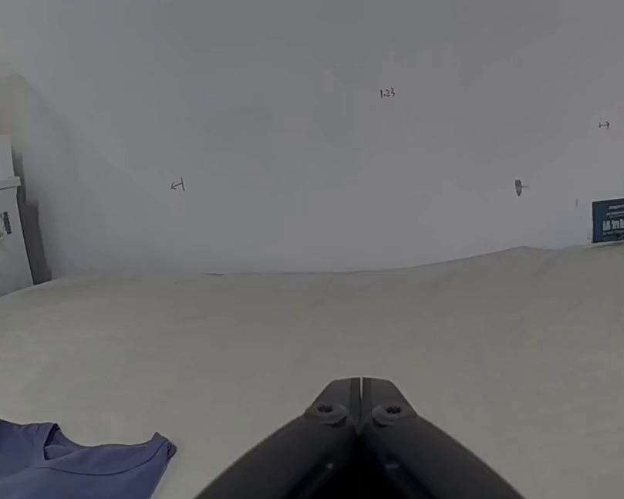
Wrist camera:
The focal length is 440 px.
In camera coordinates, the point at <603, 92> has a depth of 96.7 cm.
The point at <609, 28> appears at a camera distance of 91.4 cm.
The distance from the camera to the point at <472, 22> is 99.6 cm.
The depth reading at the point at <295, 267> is 126.2 cm.
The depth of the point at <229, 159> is 122.3 cm.
